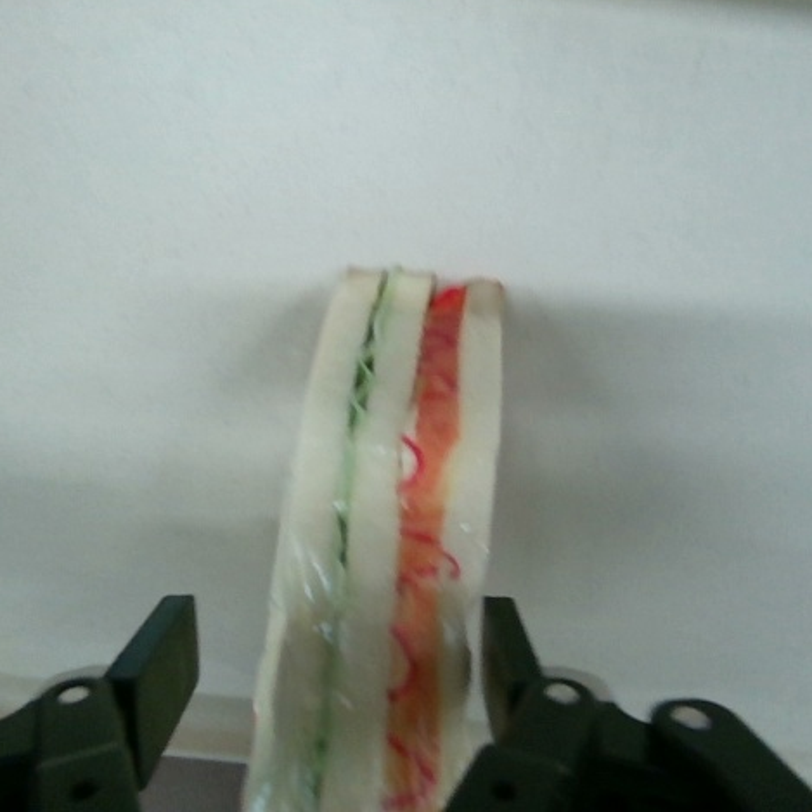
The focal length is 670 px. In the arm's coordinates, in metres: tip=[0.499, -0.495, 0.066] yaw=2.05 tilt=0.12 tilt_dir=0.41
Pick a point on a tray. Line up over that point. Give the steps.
Tray: pixel (96, 328)
Where the gripper would land: (342, 620)
Offset right in the image ≈ -0.080 m
Offset up in the image ≈ 0.062 m
Image right, in the arm's axes = (cos(yaw), sin(yaw)) = (cos(2.05), sin(2.05)) = (-0.461, 0.887)
Image up, in the arm's axes = (-sin(yaw), cos(yaw)) = (-0.887, -0.461)
Move = offset right × image right + offset up × image up = -0.080 × (-0.461, 0.887) + 0.062 × (-0.887, -0.461) = (-0.018, -0.100) m
New position = tip + move = (0.499, -0.495) + (-0.018, -0.100) = (0.481, -0.595) m
Length of the move = √((-0.018)² + (-0.100)²) = 0.102 m
Lined up already (within 0.02 m)? 0.102 ≥ 0.02, so no
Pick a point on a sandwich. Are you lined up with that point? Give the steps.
Sandwich: pixel (388, 554)
Where the gripper would land: (342, 620)
Offset right in the image ≈ 0.011 m
Offset up in the image ≈ 0.024 m
Image right, in the arm's axes = (cos(yaw), sin(yaw)) = (cos(2.05), sin(2.05)) = (-0.461, 0.887)
Image up, in the arm's axes = (-sin(yaw), cos(yaw)) = (-0.887, -0.461)
Move = offset right × image right + offset up × image up = 0.011 × (-0.461, 0.887) + 0.024 × (-0.887, -0.461) = (-0.026, -0.001) m
New position = tip + move = (0.499, -0.495) + (-0.026, -0.001) = (0.473, -0.496) m
Length of the move = √((-0.026)² + (-0.001)²) = 0.026 m
Lined up (within 0.02 m)? 0.026 ≥ 0.02, so no
